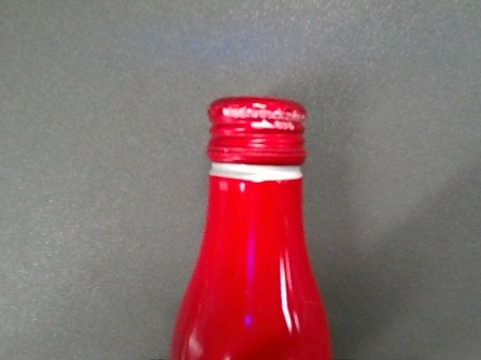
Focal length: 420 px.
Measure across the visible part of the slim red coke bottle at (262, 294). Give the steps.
True size ≈ 4.0 cm
Edges: (185, 294), (319, 294)
Size in pixels = 319 - 185 = 134 px
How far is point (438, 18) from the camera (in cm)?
13.5
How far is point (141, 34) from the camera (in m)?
0.137
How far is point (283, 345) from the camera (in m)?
0.115
